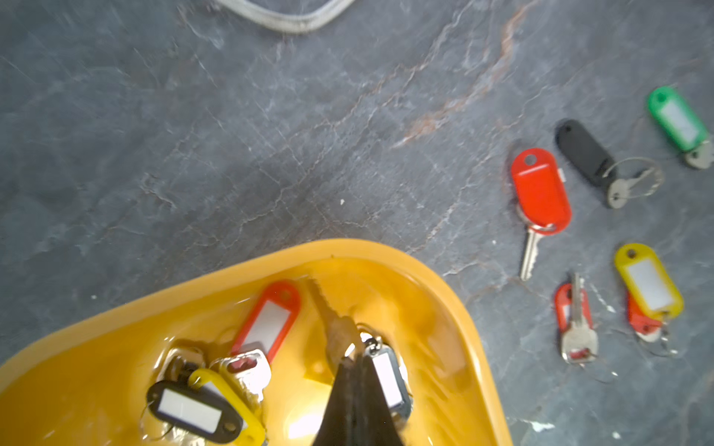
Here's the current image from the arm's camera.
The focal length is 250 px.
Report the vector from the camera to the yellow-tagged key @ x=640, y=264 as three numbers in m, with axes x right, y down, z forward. (0.187, 0.024, 0.162)
